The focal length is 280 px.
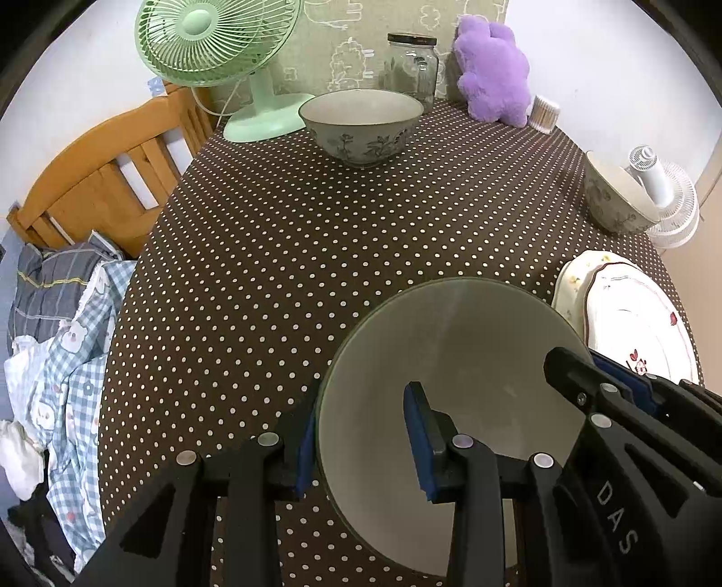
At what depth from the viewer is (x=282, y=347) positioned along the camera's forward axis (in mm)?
181

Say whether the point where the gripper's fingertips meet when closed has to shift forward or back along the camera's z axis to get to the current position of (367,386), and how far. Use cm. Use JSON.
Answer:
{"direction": "back", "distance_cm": 1.9}

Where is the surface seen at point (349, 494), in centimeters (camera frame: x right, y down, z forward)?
(-0.5, 6.4, 8.4)

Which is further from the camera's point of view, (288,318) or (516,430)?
(288,318)

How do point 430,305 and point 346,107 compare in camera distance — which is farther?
point 346,107

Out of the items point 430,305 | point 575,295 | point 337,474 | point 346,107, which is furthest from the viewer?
point 346,107

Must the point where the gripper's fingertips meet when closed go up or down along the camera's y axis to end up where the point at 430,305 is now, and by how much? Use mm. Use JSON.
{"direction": "up", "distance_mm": 39}

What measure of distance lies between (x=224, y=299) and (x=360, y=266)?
110mm

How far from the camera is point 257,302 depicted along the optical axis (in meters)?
0.20

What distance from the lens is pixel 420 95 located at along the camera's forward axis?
31.0 centimetres

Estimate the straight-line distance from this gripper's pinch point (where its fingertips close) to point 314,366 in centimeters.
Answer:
5.4

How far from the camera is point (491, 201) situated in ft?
0.82

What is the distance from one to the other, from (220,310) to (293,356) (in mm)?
72

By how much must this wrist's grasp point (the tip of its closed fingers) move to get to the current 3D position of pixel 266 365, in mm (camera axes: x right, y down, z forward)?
(-64, -1, 44)

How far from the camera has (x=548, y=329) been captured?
0.360 feet

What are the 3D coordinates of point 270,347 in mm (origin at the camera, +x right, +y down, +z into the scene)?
(-64, 23, 181)

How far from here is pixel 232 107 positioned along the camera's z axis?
0.37 m

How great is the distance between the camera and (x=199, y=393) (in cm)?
16.4

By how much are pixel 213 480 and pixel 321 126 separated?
25.6cm

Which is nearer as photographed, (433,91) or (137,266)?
(137,266)

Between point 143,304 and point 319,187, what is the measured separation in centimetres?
20.7

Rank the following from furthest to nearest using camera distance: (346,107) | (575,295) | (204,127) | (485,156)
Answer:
(204,127) > (485,156) > (346,107) > (575,295)

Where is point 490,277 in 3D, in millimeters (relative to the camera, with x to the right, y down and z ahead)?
(102, -29, 204)

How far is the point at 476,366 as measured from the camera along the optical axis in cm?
12.9

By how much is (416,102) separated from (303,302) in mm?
241

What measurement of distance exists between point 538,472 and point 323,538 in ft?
0.45

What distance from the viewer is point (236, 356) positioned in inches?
6.98
